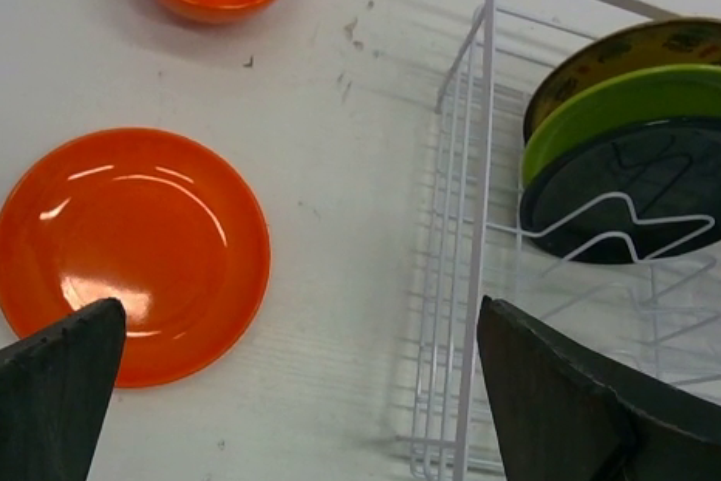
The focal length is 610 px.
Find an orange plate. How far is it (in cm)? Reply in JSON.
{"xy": [135, 215], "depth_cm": 35.7}
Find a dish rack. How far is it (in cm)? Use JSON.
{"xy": [701, 320], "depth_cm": 45.5}
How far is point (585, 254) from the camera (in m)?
0.419
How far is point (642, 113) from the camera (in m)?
0.329
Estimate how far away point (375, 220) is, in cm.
40.4
